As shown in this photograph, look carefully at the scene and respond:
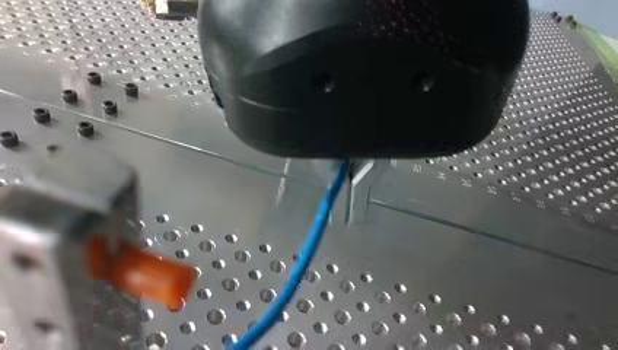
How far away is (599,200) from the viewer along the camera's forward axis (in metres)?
0.371

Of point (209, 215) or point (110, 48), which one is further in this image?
point (110, 48)

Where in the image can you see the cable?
(306,255)

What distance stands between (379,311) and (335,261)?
3.7cm

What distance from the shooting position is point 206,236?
248 mm

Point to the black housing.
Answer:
(365,72)

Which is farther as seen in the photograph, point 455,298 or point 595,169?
point 595,169

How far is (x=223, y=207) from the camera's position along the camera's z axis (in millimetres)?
268

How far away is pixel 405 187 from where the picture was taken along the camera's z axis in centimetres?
32.5

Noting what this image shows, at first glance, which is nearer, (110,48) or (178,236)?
(178,236)

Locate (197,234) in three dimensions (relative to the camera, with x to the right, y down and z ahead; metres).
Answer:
(-0.064, 0.027, 0.247)

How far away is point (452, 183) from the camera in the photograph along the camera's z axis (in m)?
0.343

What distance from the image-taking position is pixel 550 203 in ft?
1.153

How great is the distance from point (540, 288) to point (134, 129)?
0.932 feet

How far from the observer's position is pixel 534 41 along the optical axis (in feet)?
2.275

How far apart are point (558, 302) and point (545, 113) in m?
0.284

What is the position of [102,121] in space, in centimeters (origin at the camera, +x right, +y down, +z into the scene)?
(-14.4, -4.3, 30.7)

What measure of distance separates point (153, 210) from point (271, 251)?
71mm

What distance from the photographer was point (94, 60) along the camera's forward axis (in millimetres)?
364
